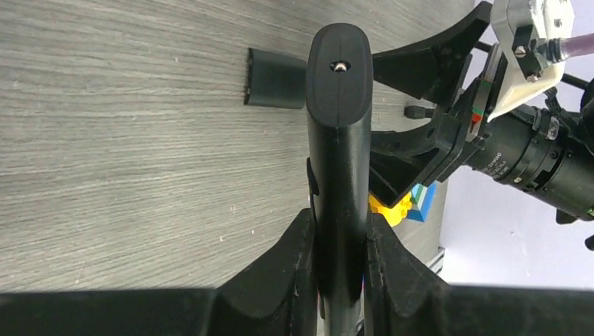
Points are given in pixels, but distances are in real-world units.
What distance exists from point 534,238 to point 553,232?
0.037m

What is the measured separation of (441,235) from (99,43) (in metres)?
0.809

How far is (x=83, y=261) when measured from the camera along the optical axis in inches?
9.20

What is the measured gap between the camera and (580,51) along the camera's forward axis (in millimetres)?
201

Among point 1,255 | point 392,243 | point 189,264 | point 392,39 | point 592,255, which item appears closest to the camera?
point 392,243

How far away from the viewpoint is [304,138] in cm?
38.2

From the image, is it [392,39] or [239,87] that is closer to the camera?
[239,87]

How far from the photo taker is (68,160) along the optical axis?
21.8cm

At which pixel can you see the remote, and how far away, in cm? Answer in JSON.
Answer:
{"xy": [339, 122], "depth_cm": 8.7}

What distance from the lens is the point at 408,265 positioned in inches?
3.58

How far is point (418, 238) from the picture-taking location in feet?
2.409

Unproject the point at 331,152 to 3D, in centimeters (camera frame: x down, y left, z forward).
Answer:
(-0.3, -0.8, 9.2)

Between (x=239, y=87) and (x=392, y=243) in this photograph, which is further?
(x=239, y=87)

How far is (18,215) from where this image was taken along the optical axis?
0.205 meters

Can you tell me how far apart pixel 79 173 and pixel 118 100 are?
0.041 meters

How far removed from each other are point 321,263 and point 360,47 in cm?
5.9

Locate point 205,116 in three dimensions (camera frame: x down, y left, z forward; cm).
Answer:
(-3.3, 5.7, 28.4)

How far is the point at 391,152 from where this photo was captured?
10.93 inches
